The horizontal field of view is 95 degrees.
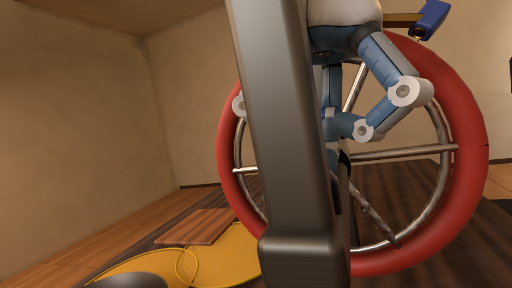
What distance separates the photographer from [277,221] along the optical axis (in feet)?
0.45

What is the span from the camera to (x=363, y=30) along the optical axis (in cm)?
15.1

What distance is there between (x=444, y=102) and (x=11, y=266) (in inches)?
137.12

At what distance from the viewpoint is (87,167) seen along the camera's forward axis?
302.3cm

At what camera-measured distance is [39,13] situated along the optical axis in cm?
276.6

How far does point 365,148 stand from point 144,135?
343.2 cm

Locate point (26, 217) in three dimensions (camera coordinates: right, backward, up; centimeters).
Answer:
(-236.4, -241.2, -75.7)

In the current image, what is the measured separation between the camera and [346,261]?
0.12m

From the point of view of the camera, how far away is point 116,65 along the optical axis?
11.854 feet

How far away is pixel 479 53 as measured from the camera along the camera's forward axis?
2.57 meters

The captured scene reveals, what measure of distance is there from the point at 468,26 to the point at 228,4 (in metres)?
3.59

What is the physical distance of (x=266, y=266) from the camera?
0.432ft

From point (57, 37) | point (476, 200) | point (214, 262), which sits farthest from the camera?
point (57, 37)

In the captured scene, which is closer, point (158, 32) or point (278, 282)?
point (278, 282)

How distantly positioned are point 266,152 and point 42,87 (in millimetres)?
3611

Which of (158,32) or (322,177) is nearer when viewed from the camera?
(322,177)

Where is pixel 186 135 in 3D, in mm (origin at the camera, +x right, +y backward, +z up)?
(-1239, -4175, 152)

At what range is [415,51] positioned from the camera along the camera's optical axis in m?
0.24

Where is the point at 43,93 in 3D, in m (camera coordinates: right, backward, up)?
(-2.444, -2.694, 0.581)

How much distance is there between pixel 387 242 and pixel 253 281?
0.874 feet

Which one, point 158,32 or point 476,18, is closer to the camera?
point 476,18

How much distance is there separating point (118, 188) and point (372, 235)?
365.1 cm

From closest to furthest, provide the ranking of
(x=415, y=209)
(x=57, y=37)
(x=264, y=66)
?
(x=264, y=66) < (x=415, y=209) < (x=57, y=37)
